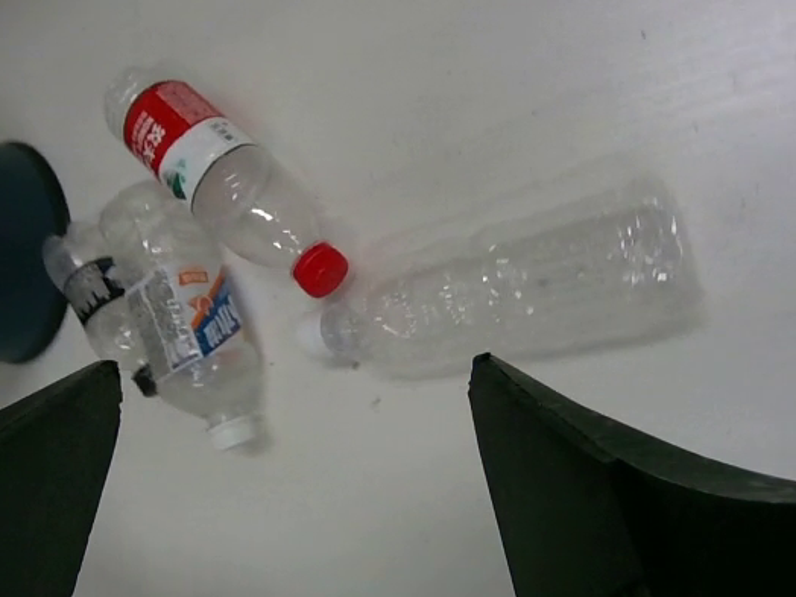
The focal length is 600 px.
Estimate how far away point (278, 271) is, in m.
0.422
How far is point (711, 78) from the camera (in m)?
0.271
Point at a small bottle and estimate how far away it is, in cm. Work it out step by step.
Pixel: (210, 163)
Edges: (194, 214), (262, 149)
Apparent size = sqrt((262 - 194)^2 + (214 - 149)^2) = 94 px
True size: about 6.1 cm
Depth = focal length * true size / apparent size = 600 * 6.1 / 94 = 38.9 cm
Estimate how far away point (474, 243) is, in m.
0.339
